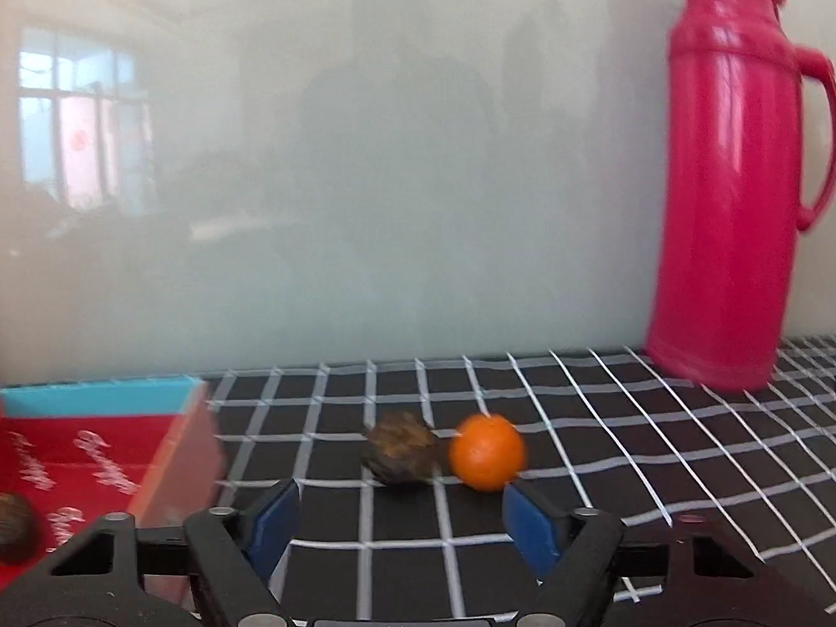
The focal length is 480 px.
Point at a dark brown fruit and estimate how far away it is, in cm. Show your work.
Location: (400, 448)
Opposite edges: (375, 424), (429, 479)
Size in pixels = √((429 − 375)² + (479 − 424)²) = 77 px
Physical size ≈ 4.3 cm
Distance from the camera = focal length × physical size ÷ size in pixels = 480 × 4.3 ÷ 77 = 26.8 cm
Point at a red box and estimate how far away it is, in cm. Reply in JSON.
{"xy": [86, 464], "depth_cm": 25.6}
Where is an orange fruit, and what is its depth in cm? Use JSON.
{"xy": [487, 452], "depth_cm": 23.3}
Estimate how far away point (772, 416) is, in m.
0.290
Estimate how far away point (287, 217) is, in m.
0.379
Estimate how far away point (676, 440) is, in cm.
27.6
